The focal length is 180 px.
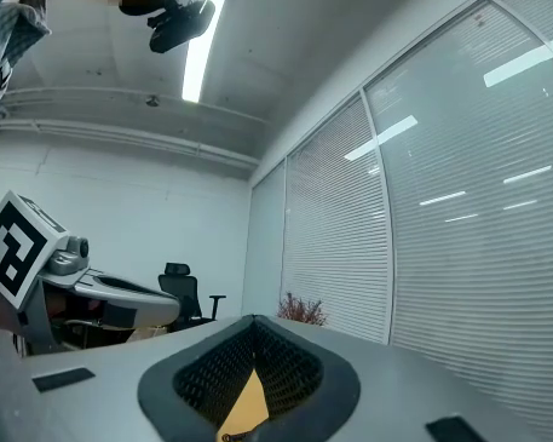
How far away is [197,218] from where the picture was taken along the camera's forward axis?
256.2 centimetres

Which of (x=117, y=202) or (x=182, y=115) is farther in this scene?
(x=182, y=115)

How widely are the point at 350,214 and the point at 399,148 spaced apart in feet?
1.563

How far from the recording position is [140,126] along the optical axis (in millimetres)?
2404

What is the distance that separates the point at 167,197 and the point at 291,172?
189.1cm

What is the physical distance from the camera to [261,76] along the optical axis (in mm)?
2124

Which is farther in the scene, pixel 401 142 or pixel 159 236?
pixel 159 236

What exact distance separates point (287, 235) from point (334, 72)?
1.598 meters

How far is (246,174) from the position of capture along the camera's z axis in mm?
3002

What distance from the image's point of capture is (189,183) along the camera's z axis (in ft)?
8.645

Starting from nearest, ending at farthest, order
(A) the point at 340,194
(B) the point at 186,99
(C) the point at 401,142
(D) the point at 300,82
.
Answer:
(C) the point at 401,142 < (A) the point at 340,194 < (B) the point at 186,99 < (D) the point at 300,82

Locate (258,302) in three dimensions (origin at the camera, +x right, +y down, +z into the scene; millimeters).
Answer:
(-202, 953, 2021)

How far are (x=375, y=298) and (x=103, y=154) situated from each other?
3.929m

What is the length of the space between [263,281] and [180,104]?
2.776 meters

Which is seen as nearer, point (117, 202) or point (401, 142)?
point (401, 142)

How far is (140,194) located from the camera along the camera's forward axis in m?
2.330

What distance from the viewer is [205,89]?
223.5 centimetres

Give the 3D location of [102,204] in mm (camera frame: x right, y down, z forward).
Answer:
(-2626, -293, 2071)

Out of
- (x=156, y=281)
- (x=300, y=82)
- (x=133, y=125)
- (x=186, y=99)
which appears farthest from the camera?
(x=133, y=125)

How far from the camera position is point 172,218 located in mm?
2435

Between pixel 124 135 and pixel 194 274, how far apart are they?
222.4 cm

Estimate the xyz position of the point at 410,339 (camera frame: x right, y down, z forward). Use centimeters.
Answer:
(61.3, 51.5, 63.7)

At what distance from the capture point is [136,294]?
125mm
